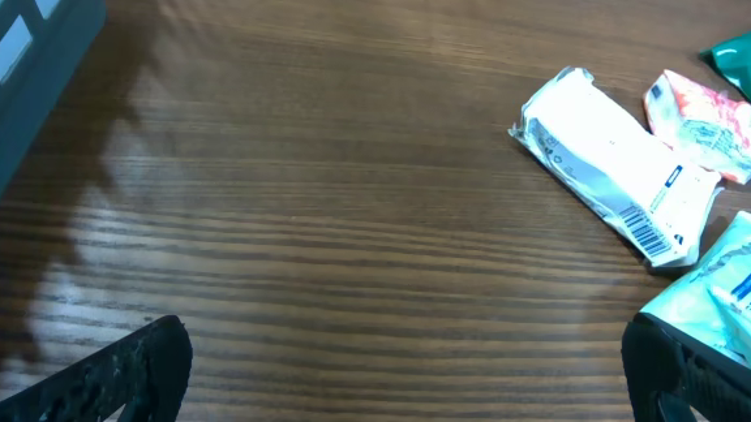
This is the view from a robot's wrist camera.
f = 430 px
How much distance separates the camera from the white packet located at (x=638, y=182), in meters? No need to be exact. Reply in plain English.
The distance between the lens and the white packet located at (x=638, y=182) is 0.24 m.
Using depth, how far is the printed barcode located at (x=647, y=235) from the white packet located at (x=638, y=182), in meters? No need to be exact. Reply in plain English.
A string stretched from the printed barcode located at (x=647, y=235) to the white packet located at (x=638, y=182) would measure 0.03 m.
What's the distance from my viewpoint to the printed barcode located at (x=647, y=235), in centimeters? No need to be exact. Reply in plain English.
The distance from the camera to the printed barcode located at (x=647, y=235) is 23 cm.
